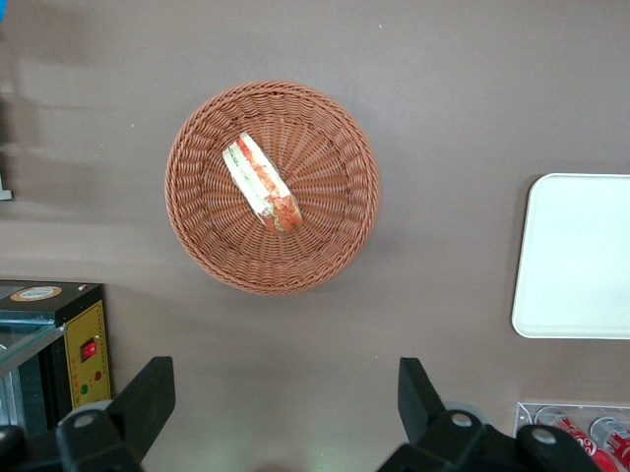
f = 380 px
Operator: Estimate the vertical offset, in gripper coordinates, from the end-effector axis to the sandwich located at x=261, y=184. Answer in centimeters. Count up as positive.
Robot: 7
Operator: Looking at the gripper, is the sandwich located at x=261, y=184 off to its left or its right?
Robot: left
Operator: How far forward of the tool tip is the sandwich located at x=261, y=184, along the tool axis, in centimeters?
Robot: 32
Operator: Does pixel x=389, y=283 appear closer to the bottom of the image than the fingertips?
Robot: no
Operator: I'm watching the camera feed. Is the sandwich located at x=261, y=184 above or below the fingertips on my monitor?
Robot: above
